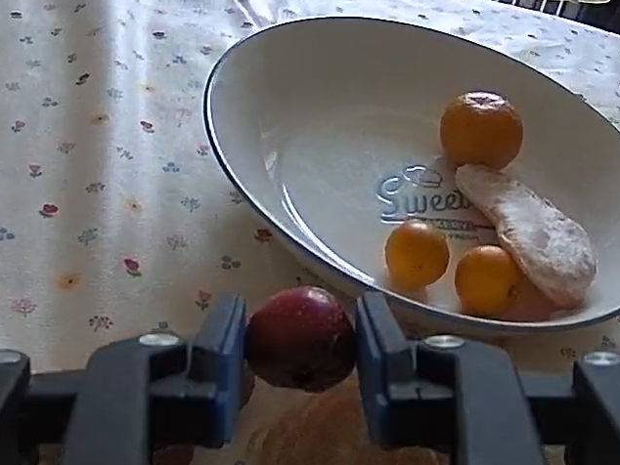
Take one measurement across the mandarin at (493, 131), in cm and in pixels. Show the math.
Actual size ≈ 4.0 cm
Opposite edges: (439, 131), (523, 131)
Size in the image = 523 - 439 = 84 px
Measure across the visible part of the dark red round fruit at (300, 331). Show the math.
Actual size ≈ 2.0 cm
Opposite edges: (300, 286), (300, 390)
Size in the image = 390 - 286 = 104 px
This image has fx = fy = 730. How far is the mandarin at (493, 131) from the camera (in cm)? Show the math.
Distance from the camera = focal length × actual size / size in the image = 730 × 4.0 / 84 = 34.8 cm
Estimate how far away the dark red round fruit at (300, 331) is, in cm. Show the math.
Distance from the camera = focal length × actual size / size in the image = 730 × 2.0 / 104 = 14.0 cm
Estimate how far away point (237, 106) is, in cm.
30.5
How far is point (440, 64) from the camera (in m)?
0.382
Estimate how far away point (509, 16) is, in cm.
55.0
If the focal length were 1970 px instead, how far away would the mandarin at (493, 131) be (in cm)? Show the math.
Distance from the camera = focal length × actual size / size in the image = 1970 × 4.0 / 84 = 93.8 cm
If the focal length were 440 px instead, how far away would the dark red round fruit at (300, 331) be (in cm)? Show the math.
Distance from the camera = focal length × actual size / size in the image = 440 × 2.0 / 104 = 8.5 cm
